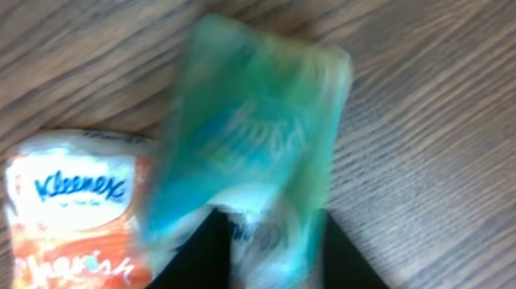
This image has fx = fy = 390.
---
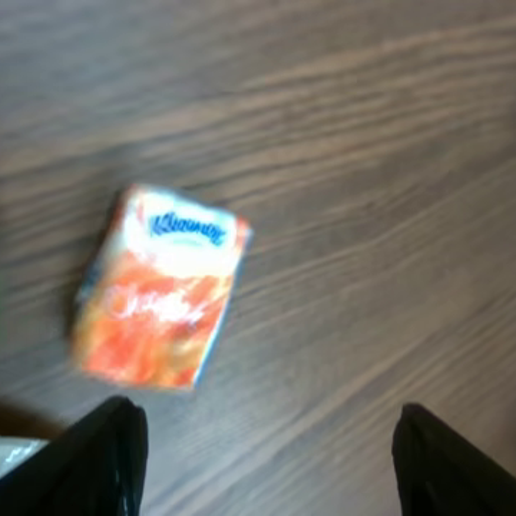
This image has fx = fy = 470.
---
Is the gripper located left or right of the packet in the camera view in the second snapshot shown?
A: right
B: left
A: right
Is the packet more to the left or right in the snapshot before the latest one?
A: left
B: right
A: left
